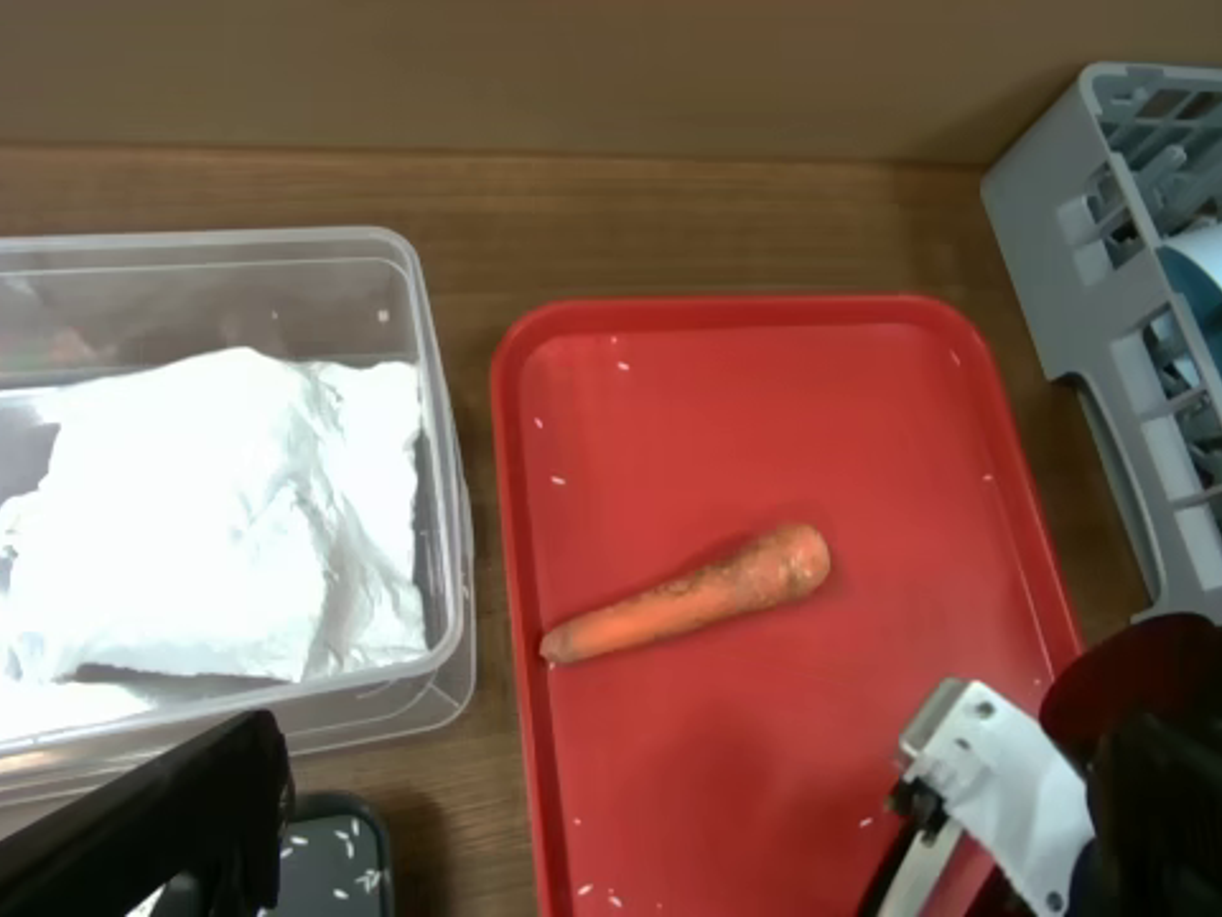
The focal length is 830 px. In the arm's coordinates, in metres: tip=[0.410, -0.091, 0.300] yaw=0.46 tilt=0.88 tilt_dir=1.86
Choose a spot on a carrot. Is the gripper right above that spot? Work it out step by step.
Carrot: at (777, 569)
Where the gripper would land: (549, 797)
Gap right in the picture ≈ 0.099 m
Gap up in the picture ≈ 0.103 m
Picture right, in the arm's axes = (cos(yaw), sin(yaw)) = (cos(0.46), sin(0.46)) = (0.896, 0.444)
Picture up, in the arm's axes = (-sin(yaw), cos(yaw)) = (-0.444, 0.896)
Move = gap right · picture right + gap up · picture up = 0.099 · (0.896, 0.444) + 0.103 · (-0.444, 0.896) = (0.043, 0.136) m
New position = tip + move = (0.410, -0.091) + (0.043, 0.136) = (0.453, 0.045) m
Length of the move = √(0.043² + 0.136²) = 0.143 m
Lined up (within 0.02 m)? 0.143 ≥ 0.02, so no
